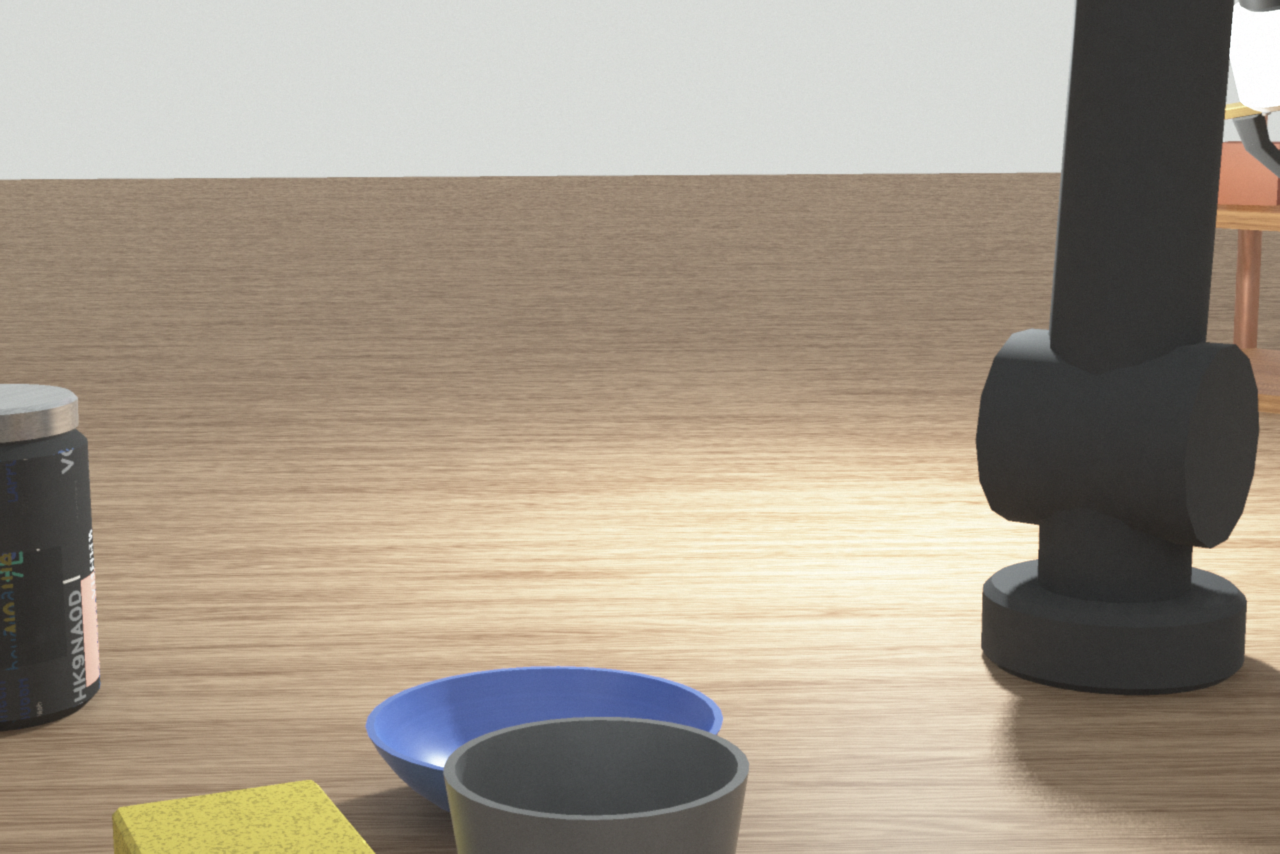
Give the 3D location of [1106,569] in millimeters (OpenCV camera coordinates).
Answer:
(201, 61, 882)

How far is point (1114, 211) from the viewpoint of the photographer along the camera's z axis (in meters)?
0.867

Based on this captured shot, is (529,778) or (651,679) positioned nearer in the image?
(529,778)

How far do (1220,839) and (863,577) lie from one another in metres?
0.380

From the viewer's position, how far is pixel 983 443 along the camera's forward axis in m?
0.895

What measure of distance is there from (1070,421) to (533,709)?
0.263 meters

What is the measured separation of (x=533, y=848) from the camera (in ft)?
1.668

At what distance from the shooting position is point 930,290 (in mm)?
2439

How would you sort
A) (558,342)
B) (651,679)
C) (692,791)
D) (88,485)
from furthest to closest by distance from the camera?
(558,342), (88,485), (651,679), (692,791)

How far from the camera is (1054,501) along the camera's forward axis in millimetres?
889

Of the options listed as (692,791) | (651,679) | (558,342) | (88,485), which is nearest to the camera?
(692,791)

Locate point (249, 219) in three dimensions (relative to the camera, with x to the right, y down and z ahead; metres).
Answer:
(-0.696, -0.370, 3.644)

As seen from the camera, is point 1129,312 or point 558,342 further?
point 558,342

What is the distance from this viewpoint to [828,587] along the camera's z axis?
105.1 cm

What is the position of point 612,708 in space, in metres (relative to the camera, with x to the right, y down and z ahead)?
(-0.011, 0.109, 0.789)

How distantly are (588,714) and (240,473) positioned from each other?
2.035 ft

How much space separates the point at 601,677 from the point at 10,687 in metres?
0.239

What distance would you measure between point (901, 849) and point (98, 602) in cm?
49.3

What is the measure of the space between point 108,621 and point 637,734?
1.604ft

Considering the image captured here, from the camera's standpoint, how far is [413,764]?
69.3 centimetres

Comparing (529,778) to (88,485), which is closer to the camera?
(529,778)

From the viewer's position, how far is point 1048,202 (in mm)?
3994

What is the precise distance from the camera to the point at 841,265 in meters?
2.751
